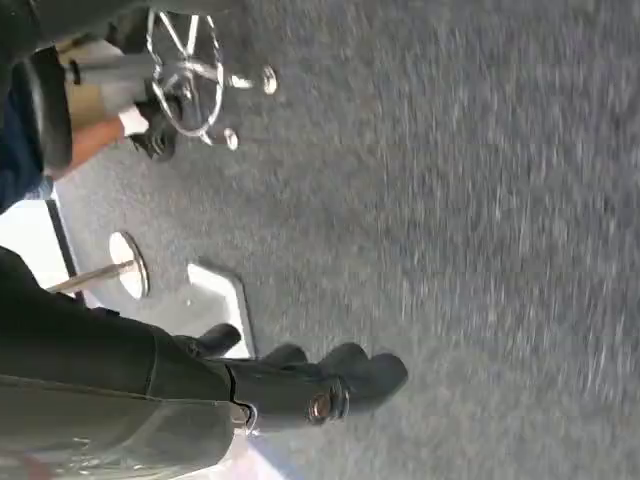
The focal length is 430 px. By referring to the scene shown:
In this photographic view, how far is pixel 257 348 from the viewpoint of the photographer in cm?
115.4

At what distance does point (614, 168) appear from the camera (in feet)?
1.588

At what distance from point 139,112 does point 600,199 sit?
1.065 m

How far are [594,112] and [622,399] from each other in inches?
14.07

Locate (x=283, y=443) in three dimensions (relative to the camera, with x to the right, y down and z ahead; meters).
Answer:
(-0.106, 0.583, 1.225)

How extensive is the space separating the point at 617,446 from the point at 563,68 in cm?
48.5

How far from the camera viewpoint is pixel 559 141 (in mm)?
509

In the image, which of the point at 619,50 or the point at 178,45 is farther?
the point at 178,45

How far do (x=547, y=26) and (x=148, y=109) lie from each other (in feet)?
3.086

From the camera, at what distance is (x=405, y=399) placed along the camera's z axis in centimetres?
82.9

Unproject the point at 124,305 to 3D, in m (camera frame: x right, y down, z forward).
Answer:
(-0.828, 0.278, 1.769)

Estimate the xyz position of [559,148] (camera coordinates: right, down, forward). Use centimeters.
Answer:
(27.2, -10.4, 51.2)

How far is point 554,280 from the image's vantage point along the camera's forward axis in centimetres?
56.8

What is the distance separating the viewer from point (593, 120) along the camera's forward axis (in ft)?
1.578

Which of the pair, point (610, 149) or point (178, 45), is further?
point (178, 45)

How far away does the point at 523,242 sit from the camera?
0.577 m

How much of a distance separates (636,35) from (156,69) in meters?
0.906

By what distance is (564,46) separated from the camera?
1.556 ft

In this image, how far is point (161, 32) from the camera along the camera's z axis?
942 millimetres

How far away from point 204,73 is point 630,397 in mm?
895
